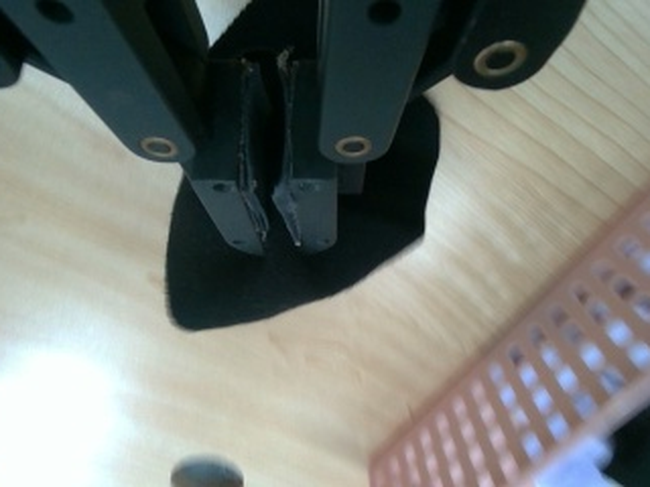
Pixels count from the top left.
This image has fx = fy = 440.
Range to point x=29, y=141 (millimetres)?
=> 196 millimetres from the camera.
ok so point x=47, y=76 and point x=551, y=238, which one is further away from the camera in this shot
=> Point x=551, y=238.
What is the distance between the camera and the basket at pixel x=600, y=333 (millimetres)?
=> I'd estimate 193 millimetres.
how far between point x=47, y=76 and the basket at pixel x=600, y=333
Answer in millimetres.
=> It's about 263 millimetres.
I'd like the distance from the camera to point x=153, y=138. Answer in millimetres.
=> That's 68 millimetres.
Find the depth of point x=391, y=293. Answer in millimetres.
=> Close to 237 millimetres.
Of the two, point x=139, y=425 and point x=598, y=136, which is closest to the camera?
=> Looks like point x=598, y=136.
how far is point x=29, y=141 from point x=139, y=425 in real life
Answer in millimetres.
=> About 177 millimetres apart.
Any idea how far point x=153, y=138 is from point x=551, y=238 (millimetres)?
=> They're about 213 millimetres apart.
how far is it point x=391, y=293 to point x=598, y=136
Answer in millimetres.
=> Estimated: 124 millimetres.
